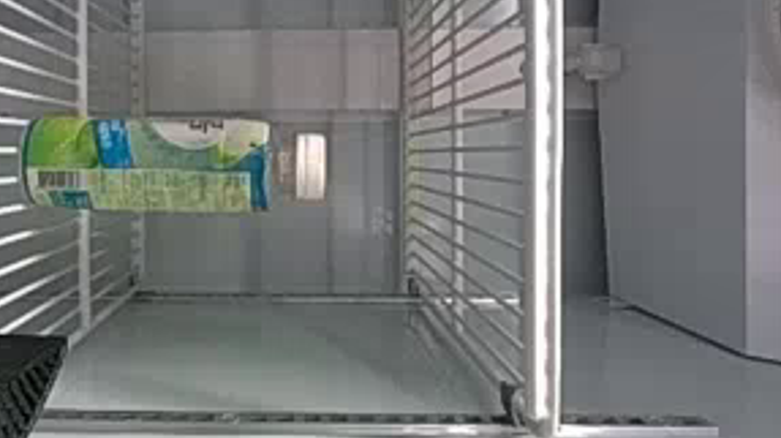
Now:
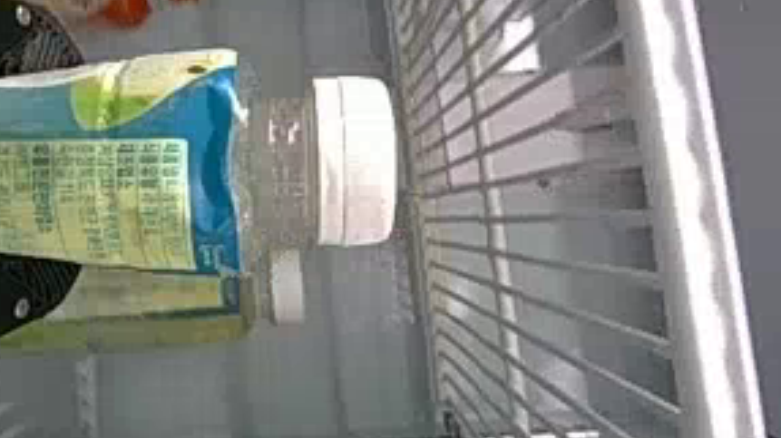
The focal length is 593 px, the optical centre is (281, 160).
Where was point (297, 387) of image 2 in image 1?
[299, 253]
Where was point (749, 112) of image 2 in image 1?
[657, 71]
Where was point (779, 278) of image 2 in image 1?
[657, 193]
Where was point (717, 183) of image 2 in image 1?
[555, 94]
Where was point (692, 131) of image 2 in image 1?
[547, 66]
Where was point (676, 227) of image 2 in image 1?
[532, 114]
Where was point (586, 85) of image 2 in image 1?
hidden
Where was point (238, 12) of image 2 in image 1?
out of view
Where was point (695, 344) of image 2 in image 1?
[532, 172]
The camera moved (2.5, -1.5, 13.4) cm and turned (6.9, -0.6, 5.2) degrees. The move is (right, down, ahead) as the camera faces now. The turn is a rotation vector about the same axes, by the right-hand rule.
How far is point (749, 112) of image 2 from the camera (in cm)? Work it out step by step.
Match in image 1: (657, 71)
Lens distortion: small
Without the rotation = (657, 71) rotated by (-6.9, 0.6, -5.2) degrees = (654, 109)
Parallax in x = 654 - 749 = -95 px
Pixels from centre = 654 - 281 = 373 px
Depth = (focal length × move right - pixels from centre × move ahead) / parallax = (593 × 2.5 - 373 × 13.4) / (-95) = (1482.5 - 4998.2) / (-95) = -3515.7 / (-95) = 37.0 cm
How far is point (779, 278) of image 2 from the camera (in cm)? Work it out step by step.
Match in image 1: (657, 193)
Lens distortion: small
Without the rotation = (657, 193) rotated by (-6.9, 0.6, -5.2) degrees = (675, 230)
Parallax in x = 675 - 779 = -104 px
Pixels from centre = 675 - 281 = 394 px
Depth = (focal length × move right - pixels from centre × move ahead) / parallax = (593 × 2.5 - 394 × 13.4) / (-104) = (1482.5 - 5279.6) / (-104) = -3797.1 / (-104) = 36.5 cm
